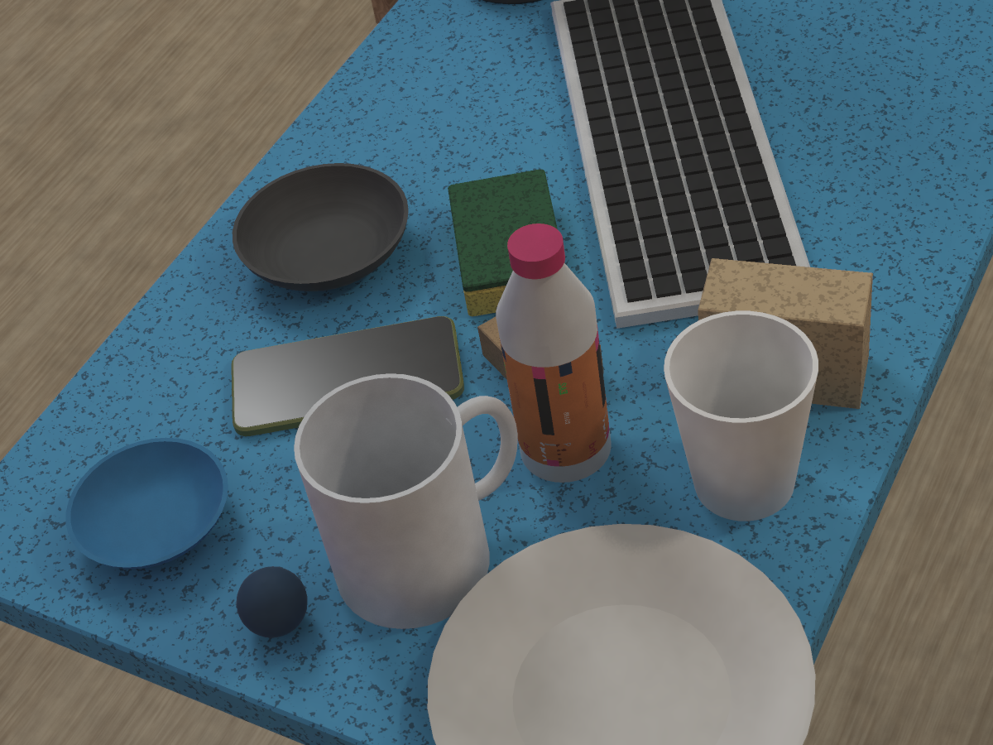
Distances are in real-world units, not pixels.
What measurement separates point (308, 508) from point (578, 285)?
225mm

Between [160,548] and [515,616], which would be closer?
[515,616]

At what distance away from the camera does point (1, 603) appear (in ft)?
3.279

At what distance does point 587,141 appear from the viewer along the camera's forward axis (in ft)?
3.922

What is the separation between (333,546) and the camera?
2.990ft

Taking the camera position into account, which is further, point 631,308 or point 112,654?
point 631,308

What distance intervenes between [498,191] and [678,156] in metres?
0.131

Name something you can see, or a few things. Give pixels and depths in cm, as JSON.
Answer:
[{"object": "mug", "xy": [415, 528], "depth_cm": 88.3}, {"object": "sponge", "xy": [491, 229], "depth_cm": 112.1}]

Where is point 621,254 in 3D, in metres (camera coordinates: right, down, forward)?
(0.083, -0.078, 1.107)

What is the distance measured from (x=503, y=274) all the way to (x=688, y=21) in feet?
1.013

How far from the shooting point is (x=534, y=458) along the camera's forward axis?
0.996 meters

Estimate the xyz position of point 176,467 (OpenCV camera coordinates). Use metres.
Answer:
(-0.198, 0.059, 1.037)

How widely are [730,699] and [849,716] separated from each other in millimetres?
945

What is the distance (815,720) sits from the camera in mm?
1775

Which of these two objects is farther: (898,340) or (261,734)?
(261,734)

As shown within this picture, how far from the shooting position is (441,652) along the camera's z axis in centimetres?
90.6

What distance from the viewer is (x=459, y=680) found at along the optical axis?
89.9cm

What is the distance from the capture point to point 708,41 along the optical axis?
4.111 ft
